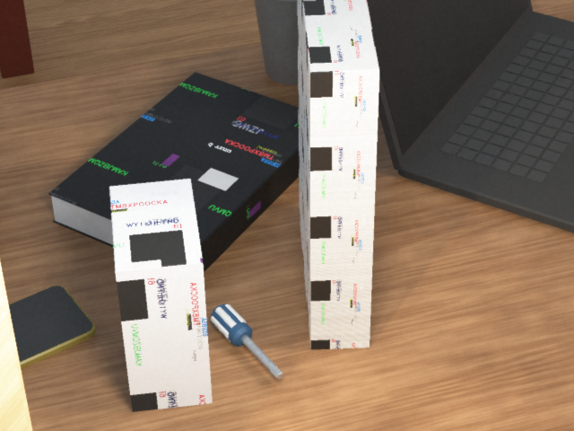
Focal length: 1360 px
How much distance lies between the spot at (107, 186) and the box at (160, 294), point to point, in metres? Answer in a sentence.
I'd say 0.29 meters.
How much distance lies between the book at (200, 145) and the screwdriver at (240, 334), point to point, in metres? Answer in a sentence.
I'd say 0.26 meters.
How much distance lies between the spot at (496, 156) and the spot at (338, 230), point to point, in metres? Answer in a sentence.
I'd say 0.34 meters.
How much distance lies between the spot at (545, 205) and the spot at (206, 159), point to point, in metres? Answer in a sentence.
I'd say 0.34 meters.
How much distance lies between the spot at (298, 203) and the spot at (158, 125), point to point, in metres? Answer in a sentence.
I'd say 0.17 meters.
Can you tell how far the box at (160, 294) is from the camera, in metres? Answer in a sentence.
I'd say 1.07 meters.
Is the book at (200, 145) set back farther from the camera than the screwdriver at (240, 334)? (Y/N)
Y
